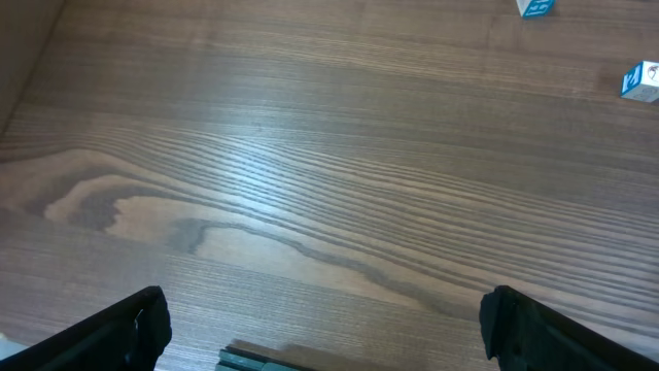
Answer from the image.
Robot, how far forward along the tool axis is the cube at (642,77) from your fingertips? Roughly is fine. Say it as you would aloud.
twenty-nine centimetres
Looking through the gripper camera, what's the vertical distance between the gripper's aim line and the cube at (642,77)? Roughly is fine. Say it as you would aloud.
up: two centimetres
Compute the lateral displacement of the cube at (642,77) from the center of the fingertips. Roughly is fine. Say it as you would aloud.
right: thirty-three centimetres
